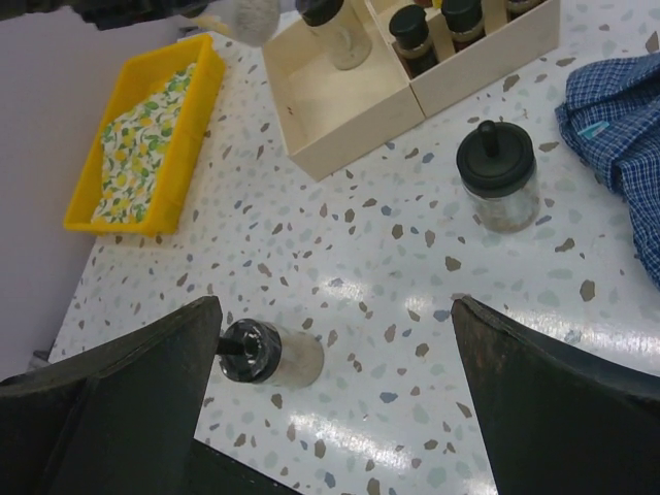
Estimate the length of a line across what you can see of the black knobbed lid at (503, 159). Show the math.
Real size ≈ 6.2 cm
Opposite edges: (457, 159), (534, 159)
Apparent size = 534 − 457 = 77 px
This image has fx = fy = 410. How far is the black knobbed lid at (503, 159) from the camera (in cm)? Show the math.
Distance = focal length × real size / apparent size = 410 × 6.2 / 77 = 33.0 cm
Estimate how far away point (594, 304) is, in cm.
36.6
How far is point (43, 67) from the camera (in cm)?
70.3
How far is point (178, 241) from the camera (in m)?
0.660
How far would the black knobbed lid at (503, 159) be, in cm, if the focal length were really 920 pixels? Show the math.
Distance = focal length × real size / apparent size = 920 × 6.2 / 77 = 74.1 cm
